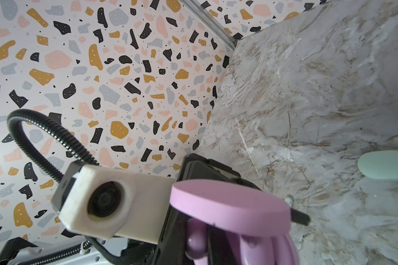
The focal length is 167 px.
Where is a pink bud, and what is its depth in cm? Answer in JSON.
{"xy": [195, 239], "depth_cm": 7.9}
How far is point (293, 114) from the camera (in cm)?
42.2
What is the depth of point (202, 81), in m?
0.761
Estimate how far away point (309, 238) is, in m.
0.309
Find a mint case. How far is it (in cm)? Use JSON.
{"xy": [386, 166], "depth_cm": 24.9}
